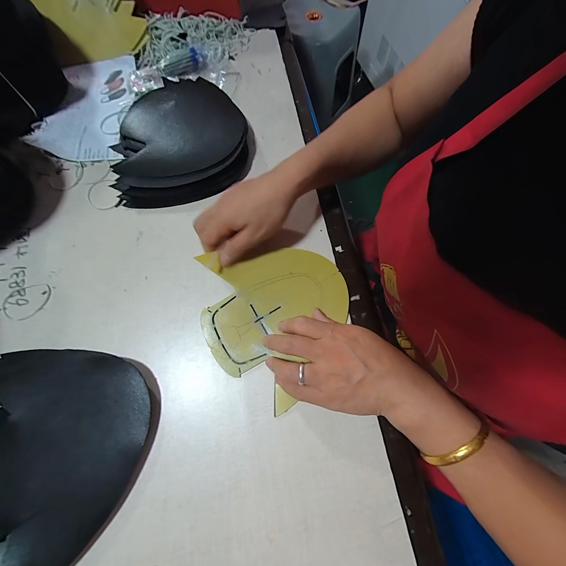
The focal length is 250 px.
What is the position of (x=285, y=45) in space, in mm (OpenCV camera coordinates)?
(5, -445, 466)

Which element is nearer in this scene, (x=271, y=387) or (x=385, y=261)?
(x=385, y=261)

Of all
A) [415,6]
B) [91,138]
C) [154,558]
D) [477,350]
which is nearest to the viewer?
[477,350]

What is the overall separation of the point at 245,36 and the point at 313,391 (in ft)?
1.988

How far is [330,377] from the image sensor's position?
23.9 cm

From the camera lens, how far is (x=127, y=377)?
28.0cm

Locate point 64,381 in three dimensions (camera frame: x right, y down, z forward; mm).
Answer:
(-244, 110, 277)

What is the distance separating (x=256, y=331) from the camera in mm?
296

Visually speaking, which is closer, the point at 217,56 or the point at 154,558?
the point at 154,558

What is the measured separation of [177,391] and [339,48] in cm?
124.9

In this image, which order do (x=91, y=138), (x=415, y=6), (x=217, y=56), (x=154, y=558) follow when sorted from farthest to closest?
1. (x=415, y=6)
2. (x=217, y=56)
3. (x=91, y=138)
4. (x=154, y=558)

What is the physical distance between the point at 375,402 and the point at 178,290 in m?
0.258

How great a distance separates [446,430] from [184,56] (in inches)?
24.64

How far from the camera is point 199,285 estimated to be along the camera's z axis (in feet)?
1.056

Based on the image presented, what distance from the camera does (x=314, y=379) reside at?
242mm

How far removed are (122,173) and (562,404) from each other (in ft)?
1.590

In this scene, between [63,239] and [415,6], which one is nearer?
[63,239]

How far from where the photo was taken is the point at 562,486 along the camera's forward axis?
0.657 ft

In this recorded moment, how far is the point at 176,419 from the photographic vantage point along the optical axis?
271 mm

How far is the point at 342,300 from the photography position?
0.310 m

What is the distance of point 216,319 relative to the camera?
29.6 cm

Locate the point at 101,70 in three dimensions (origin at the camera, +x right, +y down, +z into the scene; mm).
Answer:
(-314, -367, 428)

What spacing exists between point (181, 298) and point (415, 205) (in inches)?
10.76
